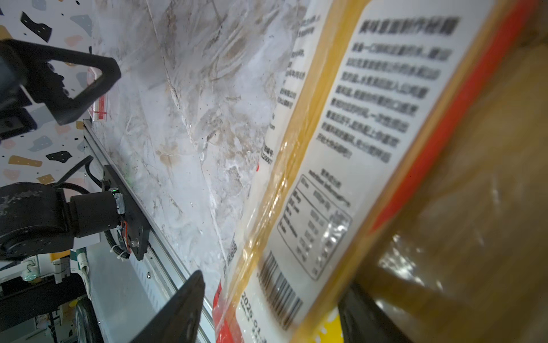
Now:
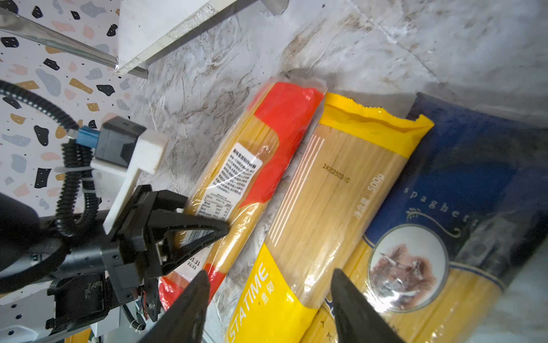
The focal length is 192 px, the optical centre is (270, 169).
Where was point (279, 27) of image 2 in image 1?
out of view
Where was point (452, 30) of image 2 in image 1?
out of view
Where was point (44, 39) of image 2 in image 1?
out of view
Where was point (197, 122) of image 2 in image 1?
out of view
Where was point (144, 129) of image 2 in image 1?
moved
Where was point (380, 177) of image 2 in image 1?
out of view
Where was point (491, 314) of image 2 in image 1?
out of view
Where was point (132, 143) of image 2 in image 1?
moved
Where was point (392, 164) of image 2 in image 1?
out of view
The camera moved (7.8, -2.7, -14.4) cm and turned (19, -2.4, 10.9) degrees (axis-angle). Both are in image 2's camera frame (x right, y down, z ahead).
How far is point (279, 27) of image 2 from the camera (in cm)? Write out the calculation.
Match in image 1: out of view, so can't triangulate
Estimated depth ≈ 23.6 cm
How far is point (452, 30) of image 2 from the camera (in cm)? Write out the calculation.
Match in image 1: out of view, so can't triangulate
Estimated depth ≈ 13.5 cm
